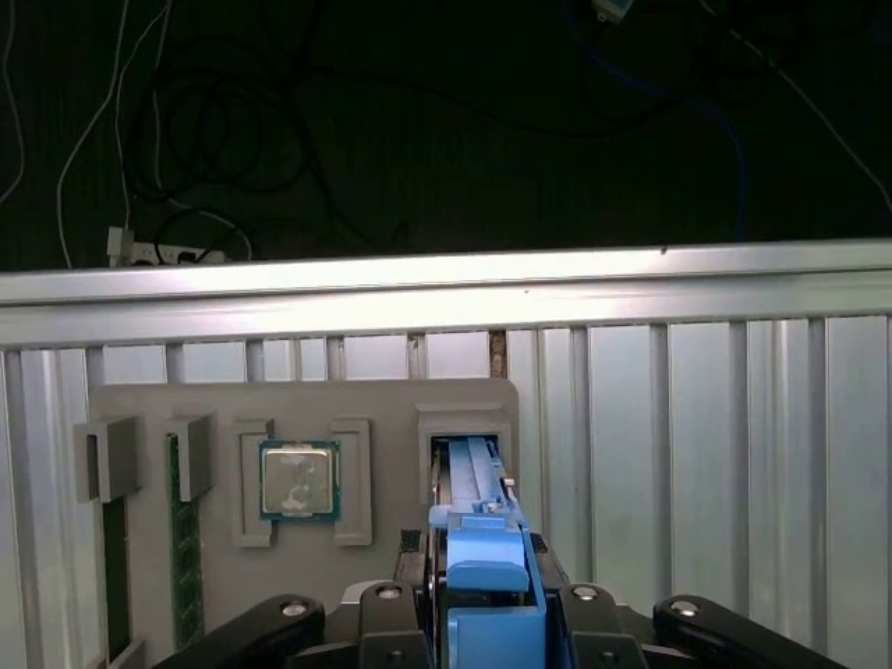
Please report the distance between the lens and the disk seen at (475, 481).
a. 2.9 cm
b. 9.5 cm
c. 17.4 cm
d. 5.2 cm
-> c
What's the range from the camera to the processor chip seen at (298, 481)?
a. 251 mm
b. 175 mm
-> a
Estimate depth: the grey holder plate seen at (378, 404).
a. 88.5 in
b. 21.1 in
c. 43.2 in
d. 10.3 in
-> d
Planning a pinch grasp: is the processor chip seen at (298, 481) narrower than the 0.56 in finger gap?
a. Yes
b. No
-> b
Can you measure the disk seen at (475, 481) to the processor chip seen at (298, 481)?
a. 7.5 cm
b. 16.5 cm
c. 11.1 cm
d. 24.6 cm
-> c
